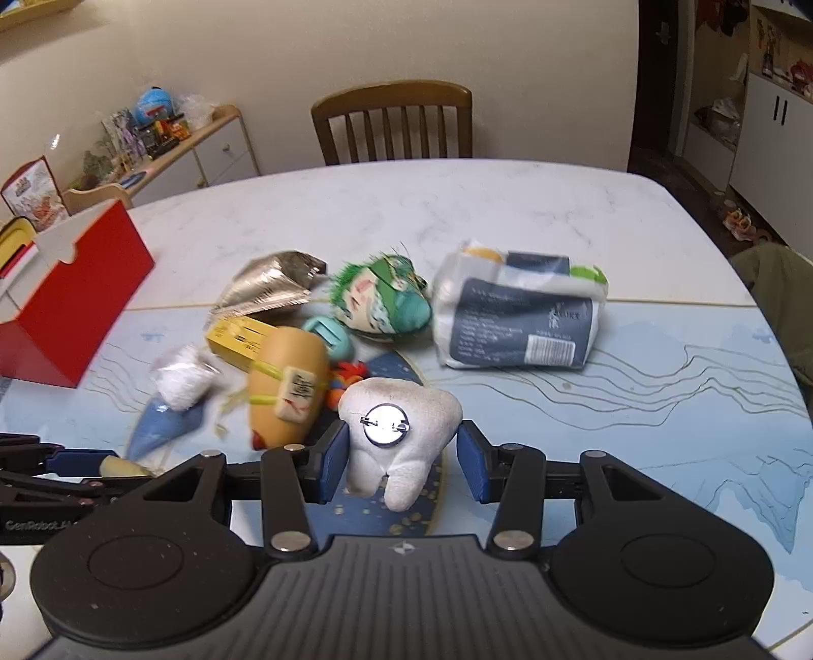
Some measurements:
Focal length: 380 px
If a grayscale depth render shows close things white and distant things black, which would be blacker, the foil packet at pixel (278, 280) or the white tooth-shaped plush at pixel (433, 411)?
the foil packet

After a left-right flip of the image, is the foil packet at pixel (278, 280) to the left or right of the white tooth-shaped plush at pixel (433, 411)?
right

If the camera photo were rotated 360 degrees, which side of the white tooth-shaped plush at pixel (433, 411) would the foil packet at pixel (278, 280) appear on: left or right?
left

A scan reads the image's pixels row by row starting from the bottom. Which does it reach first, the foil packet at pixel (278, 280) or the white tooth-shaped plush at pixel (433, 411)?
the white tooth-shaped plush

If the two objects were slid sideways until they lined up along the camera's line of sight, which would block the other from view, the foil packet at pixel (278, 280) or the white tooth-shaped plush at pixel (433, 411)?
the white tooth-shaped plush

